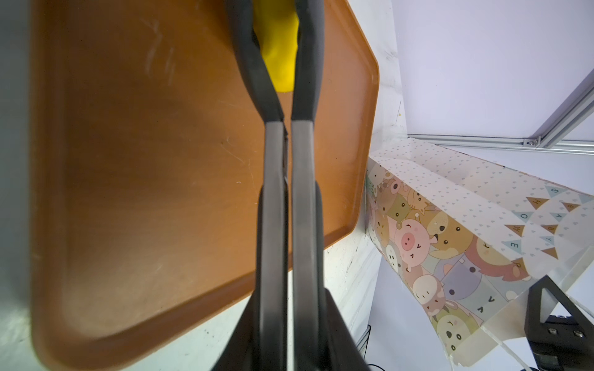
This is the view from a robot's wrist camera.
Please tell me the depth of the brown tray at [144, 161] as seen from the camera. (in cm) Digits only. 10.2
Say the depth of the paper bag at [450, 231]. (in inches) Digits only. 10.4
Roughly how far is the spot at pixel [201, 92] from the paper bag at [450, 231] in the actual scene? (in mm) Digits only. 310
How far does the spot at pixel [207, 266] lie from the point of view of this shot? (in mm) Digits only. 142
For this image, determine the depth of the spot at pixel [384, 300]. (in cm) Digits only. 79.1
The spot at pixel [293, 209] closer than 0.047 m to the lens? nope
